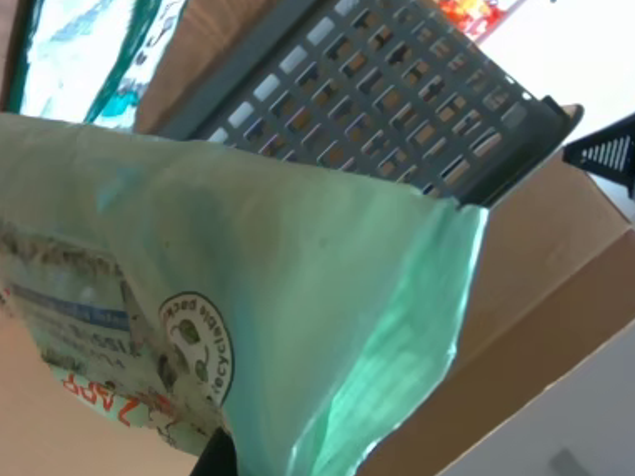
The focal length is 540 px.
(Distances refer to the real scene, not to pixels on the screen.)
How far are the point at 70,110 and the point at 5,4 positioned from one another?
8.1cm

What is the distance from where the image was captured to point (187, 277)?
0.07 metres

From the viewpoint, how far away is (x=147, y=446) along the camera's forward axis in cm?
81.6

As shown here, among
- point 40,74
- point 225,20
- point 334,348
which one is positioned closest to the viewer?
point 334,348

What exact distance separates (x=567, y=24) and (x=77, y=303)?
9.387 feet

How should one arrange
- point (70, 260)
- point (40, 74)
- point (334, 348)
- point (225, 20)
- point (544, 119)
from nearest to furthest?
point (334, 348), point (70, 260), point (40, 74), point (225, 20), point (544, 119)

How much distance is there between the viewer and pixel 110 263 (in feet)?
0.28

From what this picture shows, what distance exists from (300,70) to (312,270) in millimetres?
488

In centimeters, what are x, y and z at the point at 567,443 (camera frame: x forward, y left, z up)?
(265.0, -118.7, -98.5)

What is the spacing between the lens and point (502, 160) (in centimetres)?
50.7

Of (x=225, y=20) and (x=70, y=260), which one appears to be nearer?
(x=70, y=260)

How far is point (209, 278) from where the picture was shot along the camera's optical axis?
71 millimetres

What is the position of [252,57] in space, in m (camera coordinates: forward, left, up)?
(0.527, 0.064, 0.176)

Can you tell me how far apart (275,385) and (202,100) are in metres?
0.51

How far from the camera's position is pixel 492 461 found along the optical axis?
269.7cm

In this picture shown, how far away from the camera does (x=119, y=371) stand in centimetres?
10.0

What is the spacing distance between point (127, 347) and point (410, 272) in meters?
0.06

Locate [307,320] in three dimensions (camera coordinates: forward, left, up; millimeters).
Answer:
(64, 1, -10)

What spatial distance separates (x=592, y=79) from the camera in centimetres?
263.1

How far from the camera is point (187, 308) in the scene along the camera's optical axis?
0.07 metres

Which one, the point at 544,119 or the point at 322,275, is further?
the point at 544,119

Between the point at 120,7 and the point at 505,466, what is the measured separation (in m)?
2.91

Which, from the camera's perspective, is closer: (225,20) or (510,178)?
(225,20)
